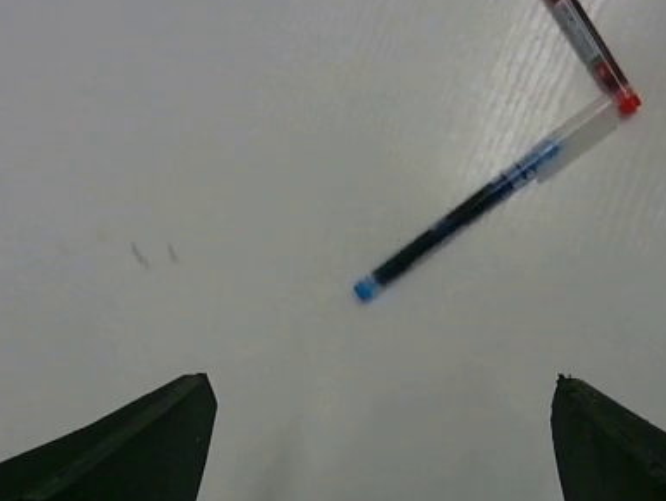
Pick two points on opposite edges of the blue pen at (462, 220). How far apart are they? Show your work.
Real size ~ 14.4 cm
Edge pixels: (358, 299), (615, 106)
Size in pixels = sqrt((615 - 358)**2 + (299 - 106)**2) = 321 px
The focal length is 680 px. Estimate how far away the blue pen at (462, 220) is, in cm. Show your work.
Distance from the camera = focal length * real size / size in pixels = 680 * 14.4 / 321 = 30.5 cm
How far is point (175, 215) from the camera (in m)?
0.320
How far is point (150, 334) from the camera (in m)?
0.323
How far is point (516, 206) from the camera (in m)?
0.307
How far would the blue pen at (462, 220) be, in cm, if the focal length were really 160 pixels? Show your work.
Distance from the camera = focal length * real size / size in pixels = 160 * 14.4 / 321 = 7.2 cm
